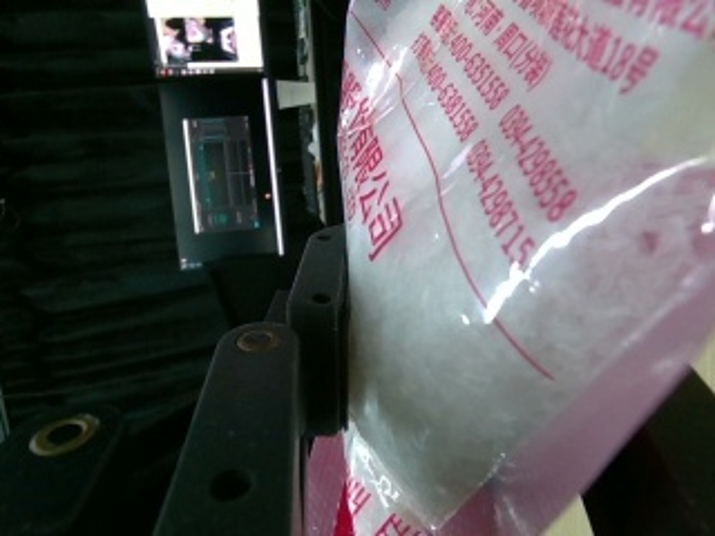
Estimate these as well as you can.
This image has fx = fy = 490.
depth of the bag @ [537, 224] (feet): 0.2
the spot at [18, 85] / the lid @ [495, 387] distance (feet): no lid visible
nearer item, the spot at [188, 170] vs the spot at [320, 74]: spot at [320, 74]
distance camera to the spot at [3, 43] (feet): 8.8
